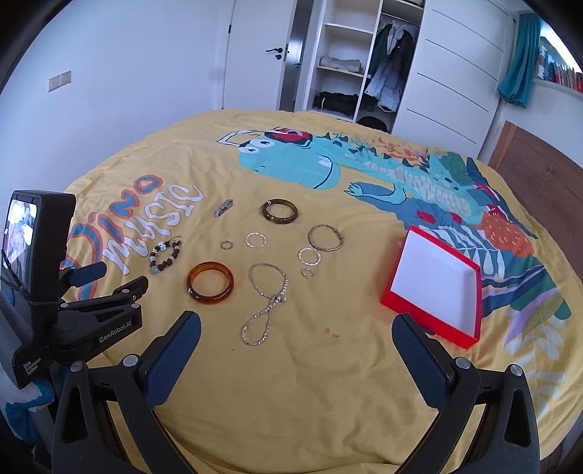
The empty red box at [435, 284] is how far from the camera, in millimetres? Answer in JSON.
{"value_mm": 389}
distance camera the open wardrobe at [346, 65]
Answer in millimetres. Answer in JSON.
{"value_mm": 1222}
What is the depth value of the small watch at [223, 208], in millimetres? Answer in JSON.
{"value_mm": 465}
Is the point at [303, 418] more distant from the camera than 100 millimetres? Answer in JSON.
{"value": true}
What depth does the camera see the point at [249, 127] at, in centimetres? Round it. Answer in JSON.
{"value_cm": 88}
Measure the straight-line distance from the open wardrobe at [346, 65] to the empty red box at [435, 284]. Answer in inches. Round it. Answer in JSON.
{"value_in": 65}
